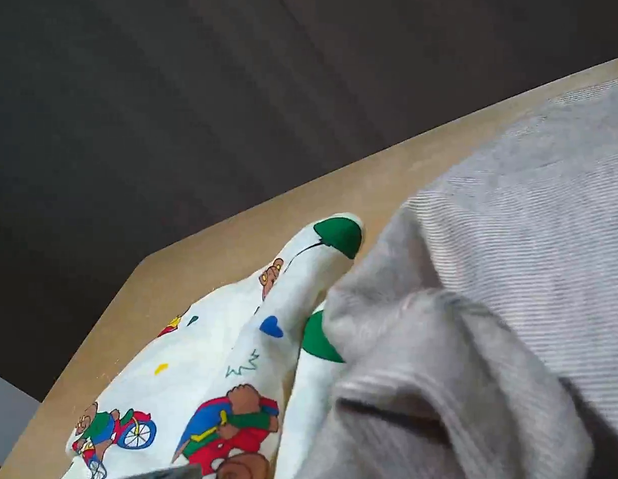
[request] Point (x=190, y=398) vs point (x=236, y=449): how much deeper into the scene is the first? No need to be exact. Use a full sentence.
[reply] How much farther point (x=190, y=398) is than point (x=236, y=449) from the camera: 9cm.
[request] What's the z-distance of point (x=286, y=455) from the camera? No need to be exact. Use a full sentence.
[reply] The camera's distance to point (x=286, y=455) comes out to 15cm.
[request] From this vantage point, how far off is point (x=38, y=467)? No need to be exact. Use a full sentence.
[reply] The scene depth at point (x=38, y=467) is 44cm.
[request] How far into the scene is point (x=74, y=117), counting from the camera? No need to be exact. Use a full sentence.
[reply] From the lens, point (x=74, y=117) is about 134cm away.
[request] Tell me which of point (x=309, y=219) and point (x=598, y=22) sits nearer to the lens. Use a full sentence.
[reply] Of point (x=598, y=22) and point (x=309, y=219), the one nearer the lens is point (x=309, y=219).
